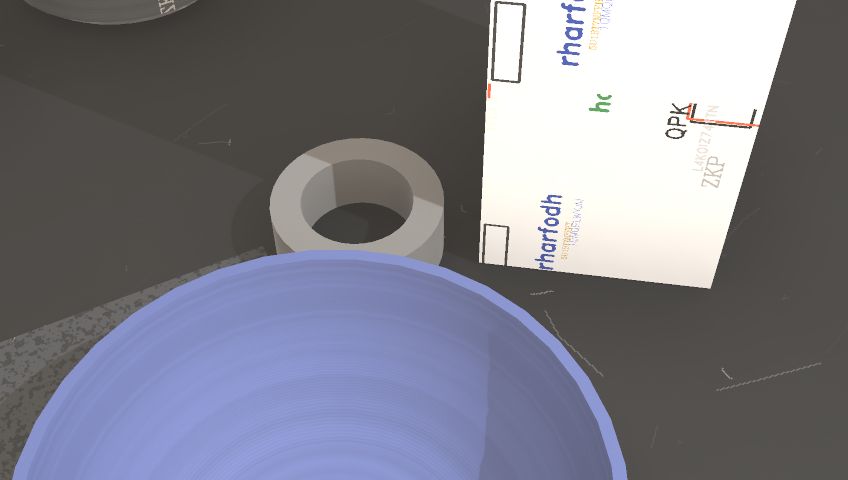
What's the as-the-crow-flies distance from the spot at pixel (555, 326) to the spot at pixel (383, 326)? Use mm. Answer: 58 millimeters
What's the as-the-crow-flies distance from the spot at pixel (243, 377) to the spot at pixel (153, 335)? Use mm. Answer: 28 millimeters
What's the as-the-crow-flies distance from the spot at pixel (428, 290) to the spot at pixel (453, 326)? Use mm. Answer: 11 millimeters
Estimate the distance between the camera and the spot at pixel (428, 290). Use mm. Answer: 282 millimeters
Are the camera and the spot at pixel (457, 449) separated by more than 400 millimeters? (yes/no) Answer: no
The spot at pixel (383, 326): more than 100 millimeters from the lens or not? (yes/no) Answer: yes
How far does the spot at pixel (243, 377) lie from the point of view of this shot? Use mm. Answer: 292 millimeters
